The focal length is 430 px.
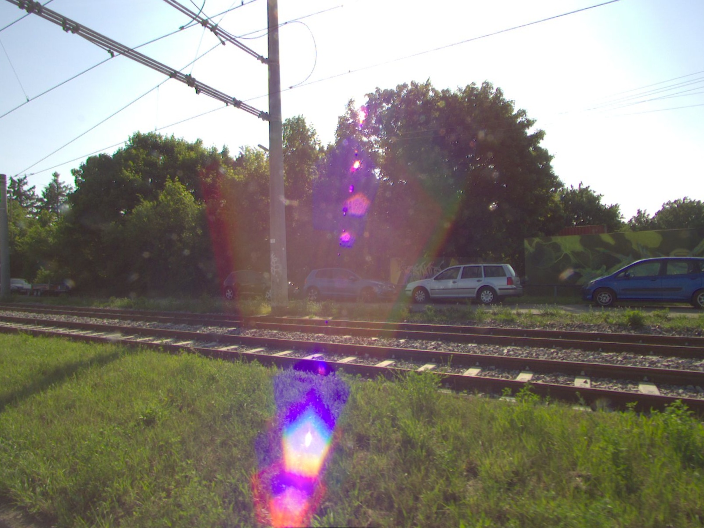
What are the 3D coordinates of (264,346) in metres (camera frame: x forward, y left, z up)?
(7.88, 1.62, -1.47)

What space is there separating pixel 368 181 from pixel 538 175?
14.6 metres

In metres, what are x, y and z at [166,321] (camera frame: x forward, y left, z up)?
(12.16, 5.34, -1.60)

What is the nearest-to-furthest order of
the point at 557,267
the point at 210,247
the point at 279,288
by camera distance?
1. the point at 279,288
2. the point at 557,267
3. the point at 210,247

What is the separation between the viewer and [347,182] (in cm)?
2372

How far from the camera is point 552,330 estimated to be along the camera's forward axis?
925 centimetres

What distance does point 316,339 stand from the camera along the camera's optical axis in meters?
8.51

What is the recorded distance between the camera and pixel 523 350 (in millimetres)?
6941

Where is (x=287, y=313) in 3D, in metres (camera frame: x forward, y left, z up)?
(13.36, 2.02, -1.49)

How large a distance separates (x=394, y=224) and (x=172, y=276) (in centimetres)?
1430

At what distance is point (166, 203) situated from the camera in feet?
88.1

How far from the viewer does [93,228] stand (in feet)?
103

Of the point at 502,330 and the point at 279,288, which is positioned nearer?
the point at 502,330

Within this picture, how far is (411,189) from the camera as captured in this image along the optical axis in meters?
32.4

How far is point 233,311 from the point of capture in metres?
13.9

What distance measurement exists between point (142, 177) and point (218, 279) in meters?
13.7

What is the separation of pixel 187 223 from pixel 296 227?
7853 millimetres

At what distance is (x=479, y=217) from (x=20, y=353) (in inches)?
1075

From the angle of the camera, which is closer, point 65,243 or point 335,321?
point 335,321

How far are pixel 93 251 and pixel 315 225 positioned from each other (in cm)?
1896

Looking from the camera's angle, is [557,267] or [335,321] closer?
[335,321]

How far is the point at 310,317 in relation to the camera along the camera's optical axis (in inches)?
487

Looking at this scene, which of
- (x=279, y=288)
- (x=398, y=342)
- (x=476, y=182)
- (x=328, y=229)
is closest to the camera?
(x=398, y=342)
